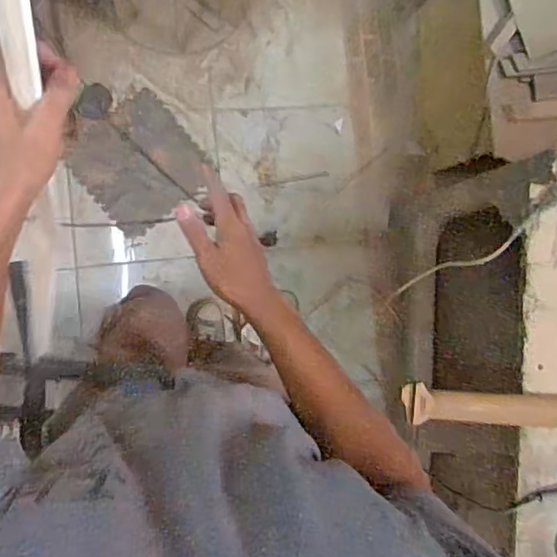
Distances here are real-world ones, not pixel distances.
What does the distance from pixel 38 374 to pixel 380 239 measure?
968 mm

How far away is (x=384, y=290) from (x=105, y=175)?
30.67 inches

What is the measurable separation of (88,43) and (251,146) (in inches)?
19.28

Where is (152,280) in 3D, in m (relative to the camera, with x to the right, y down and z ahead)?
(-0.342, 0.005, 1.439)

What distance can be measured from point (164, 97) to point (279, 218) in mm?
436

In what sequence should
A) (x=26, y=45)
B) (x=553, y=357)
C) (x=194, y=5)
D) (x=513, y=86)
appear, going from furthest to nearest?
(x=194, y=5) → (x=513, y=86) → (x=553, y=357) → (x=26, y=45)

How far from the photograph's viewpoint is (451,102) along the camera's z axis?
146.1 centimetres

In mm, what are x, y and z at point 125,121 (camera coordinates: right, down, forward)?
(-399, -410, 1381)

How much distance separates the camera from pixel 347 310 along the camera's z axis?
141.8 centimetres

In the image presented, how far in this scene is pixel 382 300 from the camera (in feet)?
4.57

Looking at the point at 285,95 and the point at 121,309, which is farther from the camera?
the point at 285,95

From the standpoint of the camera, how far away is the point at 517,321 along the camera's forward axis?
82.7cm

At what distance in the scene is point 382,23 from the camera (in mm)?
1429

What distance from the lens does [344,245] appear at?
4.607 ft

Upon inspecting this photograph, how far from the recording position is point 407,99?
149.1 cm

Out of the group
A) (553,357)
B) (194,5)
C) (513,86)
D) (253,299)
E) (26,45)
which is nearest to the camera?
(26,45)

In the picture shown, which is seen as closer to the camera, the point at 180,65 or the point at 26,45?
the point at 26,45

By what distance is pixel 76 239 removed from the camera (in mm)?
1375

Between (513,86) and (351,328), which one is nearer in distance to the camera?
(513,86)

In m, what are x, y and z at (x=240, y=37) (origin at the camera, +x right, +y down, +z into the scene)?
(-0.102, -0.640, 1.407)

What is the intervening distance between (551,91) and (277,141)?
672mm

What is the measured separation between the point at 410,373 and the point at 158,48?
1062 mm

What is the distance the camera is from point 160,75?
1.41 metres
